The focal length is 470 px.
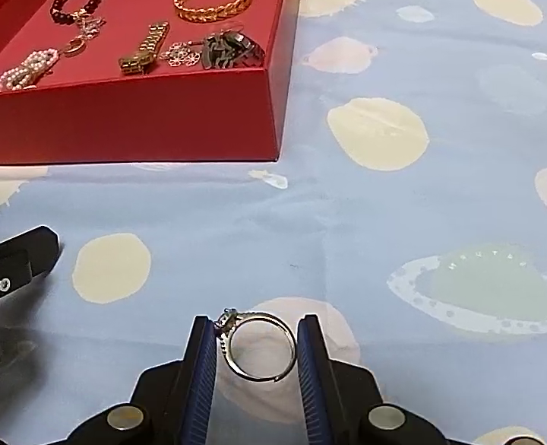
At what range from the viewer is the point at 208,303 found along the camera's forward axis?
6.52 inches

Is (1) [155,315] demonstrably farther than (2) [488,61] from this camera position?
No

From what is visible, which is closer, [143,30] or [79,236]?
[79,236]

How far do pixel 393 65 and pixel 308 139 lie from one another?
0.07 m

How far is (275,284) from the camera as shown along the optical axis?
16.7cm

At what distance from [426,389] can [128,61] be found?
0.23 meters

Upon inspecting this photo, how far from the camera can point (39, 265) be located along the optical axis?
0.17 meters

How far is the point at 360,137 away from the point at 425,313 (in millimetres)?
89

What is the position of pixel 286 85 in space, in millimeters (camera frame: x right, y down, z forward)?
(7, -66, 219)

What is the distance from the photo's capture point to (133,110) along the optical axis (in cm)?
18.5

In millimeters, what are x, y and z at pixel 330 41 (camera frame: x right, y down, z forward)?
(34, -104, 256)

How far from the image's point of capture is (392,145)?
0.20m

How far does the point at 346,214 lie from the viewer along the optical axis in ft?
0.60

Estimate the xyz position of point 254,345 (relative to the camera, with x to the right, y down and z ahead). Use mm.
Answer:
(-6, 41, 154)

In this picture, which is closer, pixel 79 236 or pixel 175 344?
pixel 175 344

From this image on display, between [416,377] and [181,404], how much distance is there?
84 mm

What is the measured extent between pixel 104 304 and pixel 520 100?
0.719ft

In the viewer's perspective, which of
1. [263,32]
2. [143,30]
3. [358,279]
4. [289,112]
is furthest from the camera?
[143,30]

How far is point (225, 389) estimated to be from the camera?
14.5 cm

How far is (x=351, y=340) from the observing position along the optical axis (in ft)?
0.49

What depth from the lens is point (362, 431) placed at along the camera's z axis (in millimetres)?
79

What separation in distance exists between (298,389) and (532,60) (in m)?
0.22

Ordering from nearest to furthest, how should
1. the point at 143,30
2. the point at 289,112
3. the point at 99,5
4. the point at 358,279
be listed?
the point at 358,279, the point at 289,112, the point at 143,30, the point at 99,5
